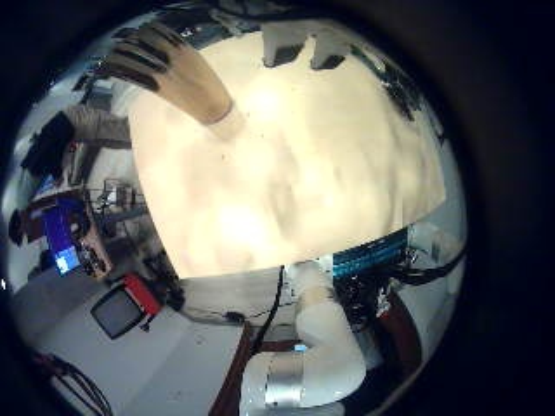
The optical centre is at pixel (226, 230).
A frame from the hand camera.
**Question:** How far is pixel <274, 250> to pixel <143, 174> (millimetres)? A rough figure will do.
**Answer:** About 468 mm.

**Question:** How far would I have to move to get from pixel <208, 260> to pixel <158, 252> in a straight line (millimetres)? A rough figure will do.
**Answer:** About 1451 mm.

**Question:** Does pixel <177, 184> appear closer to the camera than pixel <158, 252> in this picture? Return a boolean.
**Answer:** True

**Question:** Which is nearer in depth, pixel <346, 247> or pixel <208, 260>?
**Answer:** Pixel <346, 247>.

